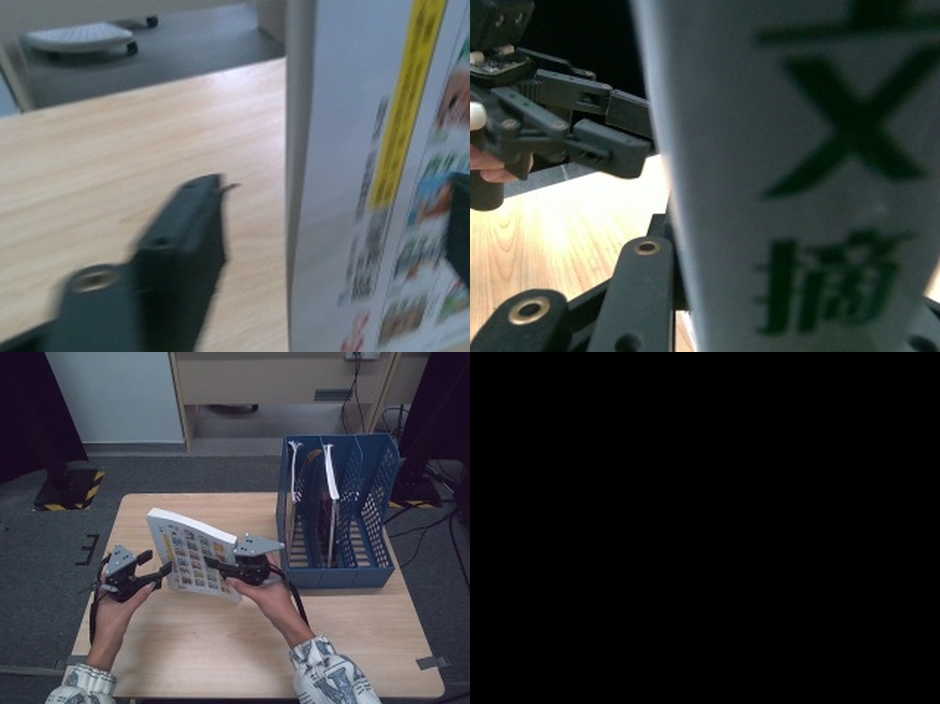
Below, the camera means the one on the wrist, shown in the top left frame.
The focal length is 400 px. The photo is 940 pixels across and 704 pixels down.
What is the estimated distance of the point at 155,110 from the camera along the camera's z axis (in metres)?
0.395

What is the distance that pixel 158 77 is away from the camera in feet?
5.494

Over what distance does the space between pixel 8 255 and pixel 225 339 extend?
15.0cm

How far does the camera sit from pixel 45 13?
51.51 inches

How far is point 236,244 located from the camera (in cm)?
26.2

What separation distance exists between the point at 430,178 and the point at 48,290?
22.1 cm

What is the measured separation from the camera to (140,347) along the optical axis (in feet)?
0.186

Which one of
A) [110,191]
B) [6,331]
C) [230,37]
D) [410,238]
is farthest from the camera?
[230,37]

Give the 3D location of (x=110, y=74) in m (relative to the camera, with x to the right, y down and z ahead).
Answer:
(-0.497, -0.416, 1.722)

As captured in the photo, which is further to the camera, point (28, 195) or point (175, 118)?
point (175, 118)

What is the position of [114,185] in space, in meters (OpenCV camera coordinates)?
(-0.088, 0.008, 0.314)

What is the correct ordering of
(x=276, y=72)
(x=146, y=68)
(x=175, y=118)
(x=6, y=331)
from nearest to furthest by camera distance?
(x=6, y=331)
(x=175, y=118)
(x=276, y=72)
(x=146, y=68)

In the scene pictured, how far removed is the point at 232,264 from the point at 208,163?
0.104 metres

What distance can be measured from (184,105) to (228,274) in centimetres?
20.8

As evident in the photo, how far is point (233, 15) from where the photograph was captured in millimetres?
2207

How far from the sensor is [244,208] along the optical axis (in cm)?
28.7

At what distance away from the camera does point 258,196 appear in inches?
11.63

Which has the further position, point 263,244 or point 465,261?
point 263,244

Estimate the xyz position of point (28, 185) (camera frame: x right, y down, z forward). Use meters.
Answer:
(-0.150, 0.008, 0.319)

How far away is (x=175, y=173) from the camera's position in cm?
32.1

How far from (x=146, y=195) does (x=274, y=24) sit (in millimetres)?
1804

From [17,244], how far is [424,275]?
0.247m

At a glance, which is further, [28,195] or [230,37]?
[230,37]
